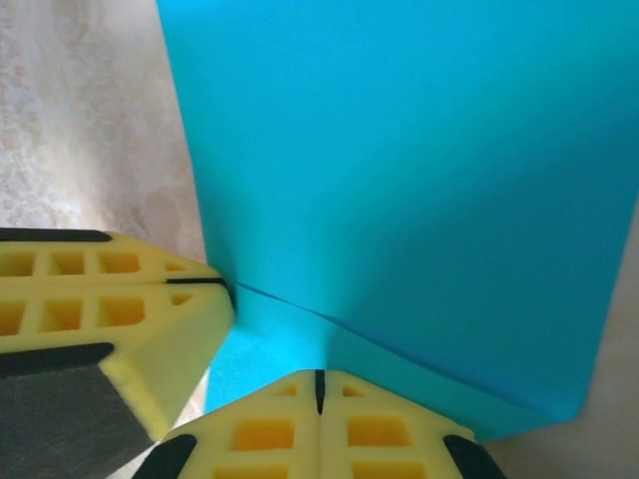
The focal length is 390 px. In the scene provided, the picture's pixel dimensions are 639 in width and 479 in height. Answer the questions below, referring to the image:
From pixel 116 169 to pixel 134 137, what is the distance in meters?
0.025

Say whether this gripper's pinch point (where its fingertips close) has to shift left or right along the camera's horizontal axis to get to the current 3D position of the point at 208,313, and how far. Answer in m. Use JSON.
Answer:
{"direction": "left", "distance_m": 0.030}

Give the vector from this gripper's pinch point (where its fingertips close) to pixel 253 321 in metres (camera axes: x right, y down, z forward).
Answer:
(-0.020, -0.013, 0.019)

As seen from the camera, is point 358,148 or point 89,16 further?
point 89,16

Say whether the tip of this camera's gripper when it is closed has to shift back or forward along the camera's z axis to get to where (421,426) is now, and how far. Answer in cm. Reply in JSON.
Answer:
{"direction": "back", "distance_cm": 2.7}

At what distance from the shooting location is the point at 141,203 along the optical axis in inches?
5.78

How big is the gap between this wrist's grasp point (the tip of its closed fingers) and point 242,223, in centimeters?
4.7

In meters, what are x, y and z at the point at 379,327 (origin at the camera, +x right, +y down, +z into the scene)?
(0.012, 0.017, 0.080)

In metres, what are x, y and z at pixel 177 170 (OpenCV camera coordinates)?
(-0.044, -0.023, 0.122)

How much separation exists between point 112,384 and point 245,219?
0.048 meters

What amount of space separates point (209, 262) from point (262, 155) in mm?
46

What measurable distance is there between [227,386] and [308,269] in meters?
0.068

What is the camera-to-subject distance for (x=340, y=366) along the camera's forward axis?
90 mm

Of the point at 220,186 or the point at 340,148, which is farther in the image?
the point at 220,186

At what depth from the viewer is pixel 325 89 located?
0.073 meters

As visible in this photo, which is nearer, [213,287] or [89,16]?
[213,287]

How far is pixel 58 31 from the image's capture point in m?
0.158

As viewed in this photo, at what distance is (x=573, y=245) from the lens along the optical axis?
0.053 metres

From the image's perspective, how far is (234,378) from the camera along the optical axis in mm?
129

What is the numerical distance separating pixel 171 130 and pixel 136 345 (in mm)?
66

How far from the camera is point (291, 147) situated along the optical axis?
8.4 centimetres

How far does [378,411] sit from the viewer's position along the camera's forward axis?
7.1cm

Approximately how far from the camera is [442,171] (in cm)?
6.2

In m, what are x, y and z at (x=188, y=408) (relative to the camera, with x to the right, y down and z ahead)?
(-0.057, 0.072, 0.169)

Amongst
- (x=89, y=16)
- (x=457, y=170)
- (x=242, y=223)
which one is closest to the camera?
(x=457, y=170)

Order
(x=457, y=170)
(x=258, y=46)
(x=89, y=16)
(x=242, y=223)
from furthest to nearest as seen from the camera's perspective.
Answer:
(x=89, y=16), (x=242, y=223), (x=258, y=46), (x=457, y=170)
